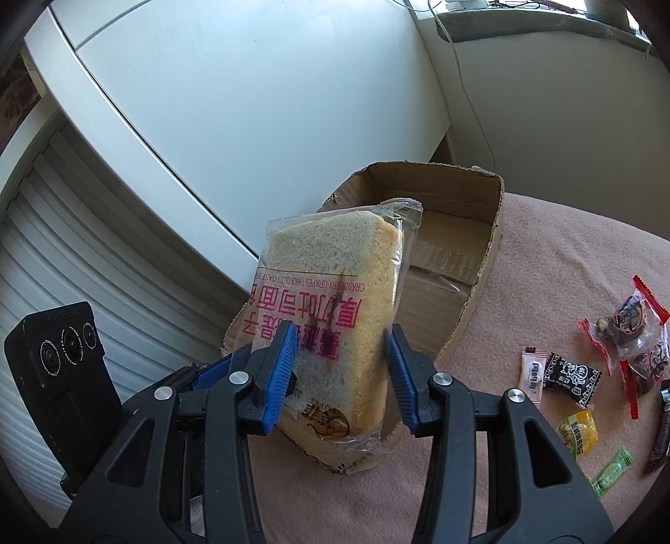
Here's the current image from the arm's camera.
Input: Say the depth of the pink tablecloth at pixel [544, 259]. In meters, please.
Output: approx. 0.178 meters
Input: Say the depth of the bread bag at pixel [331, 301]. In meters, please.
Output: approx. 0.112 meters
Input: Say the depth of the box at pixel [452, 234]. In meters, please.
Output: approx. 0.242 meters
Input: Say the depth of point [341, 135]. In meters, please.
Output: approx. 0.341 meters
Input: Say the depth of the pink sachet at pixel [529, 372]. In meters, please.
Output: approx. 0.136 meters
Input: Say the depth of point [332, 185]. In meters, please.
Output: approx. 0.353 meters
